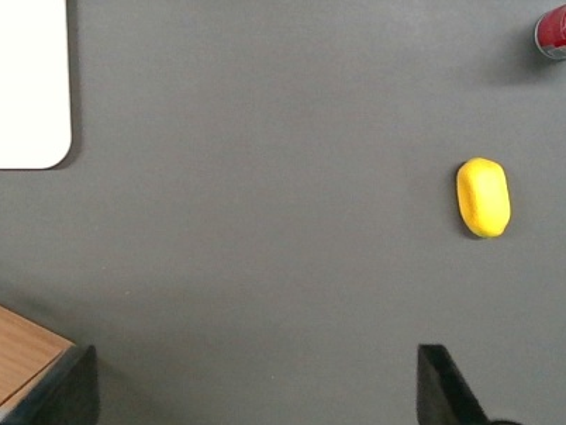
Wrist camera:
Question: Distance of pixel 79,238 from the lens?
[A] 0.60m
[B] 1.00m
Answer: [A] 0.60m

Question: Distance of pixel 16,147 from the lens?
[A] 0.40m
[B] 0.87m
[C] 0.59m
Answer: [C] 0.59m

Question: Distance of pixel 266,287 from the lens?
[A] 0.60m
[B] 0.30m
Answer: [A] 0.60m

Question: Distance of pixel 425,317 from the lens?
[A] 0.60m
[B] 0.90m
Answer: [A] 0.60m

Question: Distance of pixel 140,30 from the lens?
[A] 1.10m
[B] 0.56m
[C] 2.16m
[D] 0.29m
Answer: [B] 0.56m

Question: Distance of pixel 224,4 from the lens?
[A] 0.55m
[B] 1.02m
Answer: [A] 0.55m

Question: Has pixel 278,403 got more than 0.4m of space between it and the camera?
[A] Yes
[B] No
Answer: [A] Yes

